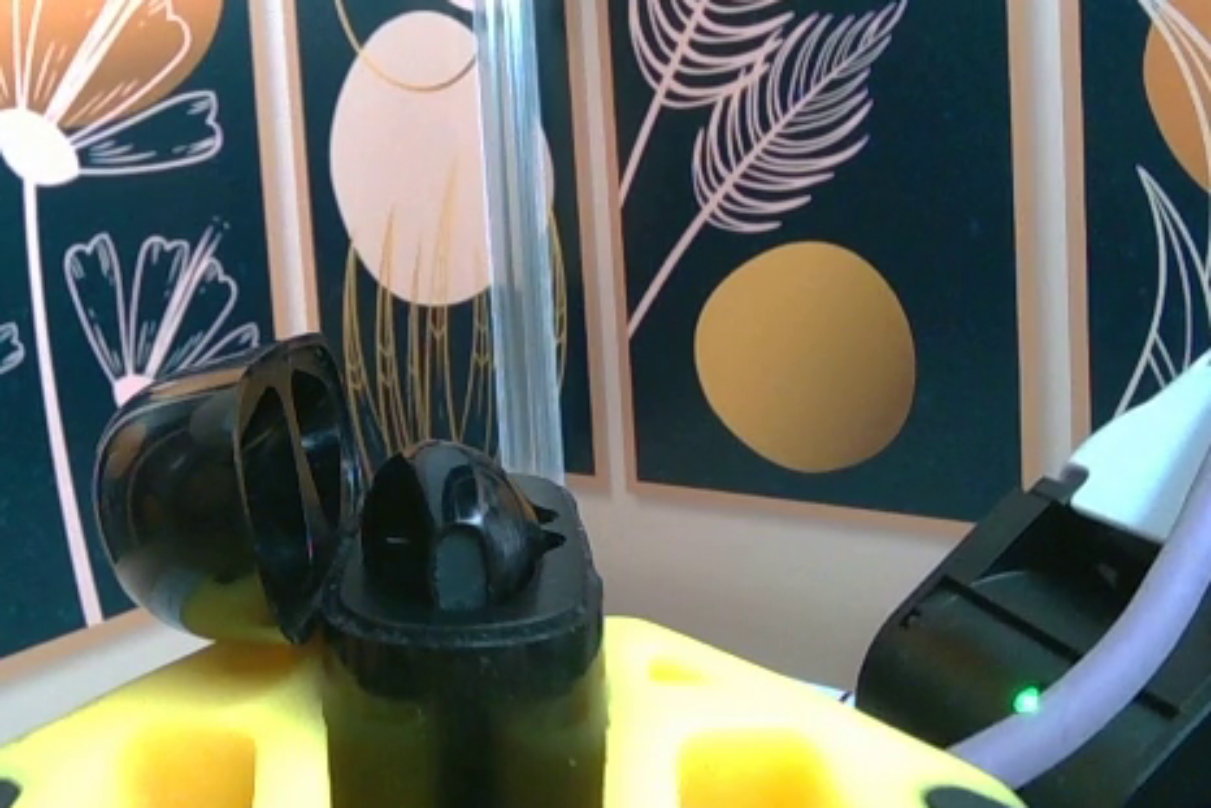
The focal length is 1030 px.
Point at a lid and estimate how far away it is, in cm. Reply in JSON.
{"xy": [229, 474], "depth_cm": 7.3}
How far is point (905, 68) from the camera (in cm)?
72.5
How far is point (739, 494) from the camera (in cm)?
84.7
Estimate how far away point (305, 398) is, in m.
0.090
